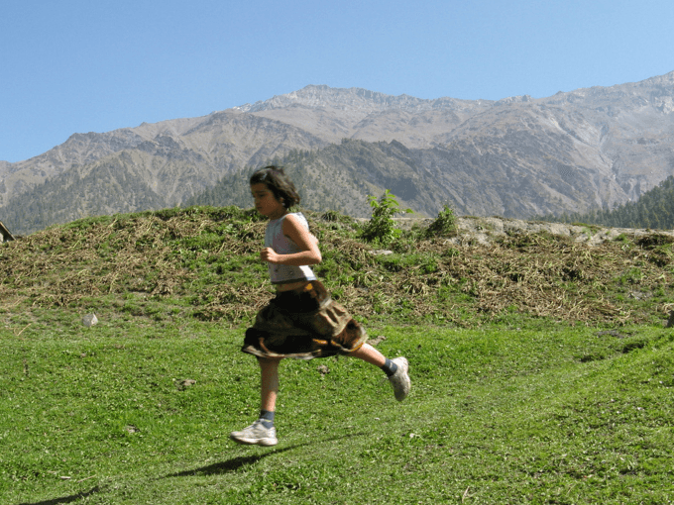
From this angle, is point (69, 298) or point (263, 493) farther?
point (69, 298)

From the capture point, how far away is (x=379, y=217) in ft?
63.7

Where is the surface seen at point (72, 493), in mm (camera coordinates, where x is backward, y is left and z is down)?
(-5126, 2653, 2424)

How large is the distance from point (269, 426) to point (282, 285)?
4.75 feet

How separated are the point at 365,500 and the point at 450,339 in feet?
25.2

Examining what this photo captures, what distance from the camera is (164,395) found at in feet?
27.7

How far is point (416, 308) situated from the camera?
14476mm

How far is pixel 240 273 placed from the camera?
16.3 m

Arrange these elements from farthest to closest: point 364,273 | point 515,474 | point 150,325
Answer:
point 364,273 > point 150,325 > point 515,474

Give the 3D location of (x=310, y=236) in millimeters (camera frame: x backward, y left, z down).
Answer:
(-5053, 258, -159)

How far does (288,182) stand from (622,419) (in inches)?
155

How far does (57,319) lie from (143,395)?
648 centimetres

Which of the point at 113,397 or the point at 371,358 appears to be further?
the point at 113,397

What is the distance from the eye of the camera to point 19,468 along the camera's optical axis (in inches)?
236

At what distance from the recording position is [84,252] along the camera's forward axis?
17753 millimetres

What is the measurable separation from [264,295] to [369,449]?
32.8ft

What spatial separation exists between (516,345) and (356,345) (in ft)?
22.5

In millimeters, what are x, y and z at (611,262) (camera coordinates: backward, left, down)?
(-17130, -8862, 338)

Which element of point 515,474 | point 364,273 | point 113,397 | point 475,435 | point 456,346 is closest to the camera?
point 515,474

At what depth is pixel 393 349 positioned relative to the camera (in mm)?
10514

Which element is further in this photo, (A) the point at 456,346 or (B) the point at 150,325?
(B) the point at 150,325

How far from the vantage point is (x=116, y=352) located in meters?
10.1

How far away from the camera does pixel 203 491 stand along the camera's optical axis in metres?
4.65
